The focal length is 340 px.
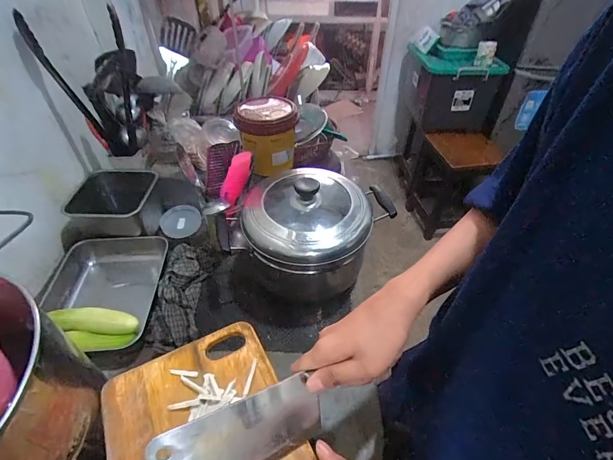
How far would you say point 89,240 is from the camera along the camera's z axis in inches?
27.56

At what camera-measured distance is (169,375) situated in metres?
0.391

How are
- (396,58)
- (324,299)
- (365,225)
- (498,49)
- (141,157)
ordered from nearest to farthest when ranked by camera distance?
(365,225) < (324,299) < (141,157) < (498,49) < (396,58)

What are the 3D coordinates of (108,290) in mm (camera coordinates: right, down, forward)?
(-440, 135, 757)

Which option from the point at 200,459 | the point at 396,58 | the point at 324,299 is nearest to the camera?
the point at 200,459

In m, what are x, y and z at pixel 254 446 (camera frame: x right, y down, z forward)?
(-0.050, 0.207, 0.326)

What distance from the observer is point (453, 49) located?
1669 mm

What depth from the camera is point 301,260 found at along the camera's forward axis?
53.3cm

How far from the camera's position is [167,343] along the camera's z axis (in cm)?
57.6

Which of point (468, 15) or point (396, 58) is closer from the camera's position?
point (468, 15)

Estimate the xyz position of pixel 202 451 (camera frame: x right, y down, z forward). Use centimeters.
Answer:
(-9.4, 20.2, 30.9)

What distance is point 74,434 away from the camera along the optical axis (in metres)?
0.323

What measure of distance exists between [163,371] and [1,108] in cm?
54.6

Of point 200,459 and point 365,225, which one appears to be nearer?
point 200,459

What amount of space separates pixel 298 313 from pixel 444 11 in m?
2.002

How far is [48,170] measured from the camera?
26.73 inches

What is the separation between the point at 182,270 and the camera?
0.667 m

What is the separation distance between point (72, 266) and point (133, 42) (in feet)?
2.242

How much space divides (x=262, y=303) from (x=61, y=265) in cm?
43.3

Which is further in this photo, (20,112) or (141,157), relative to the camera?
(141,157)

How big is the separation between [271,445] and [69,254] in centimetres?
60.2

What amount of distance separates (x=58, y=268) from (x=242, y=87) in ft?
2.477

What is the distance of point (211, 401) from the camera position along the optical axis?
0.364 m
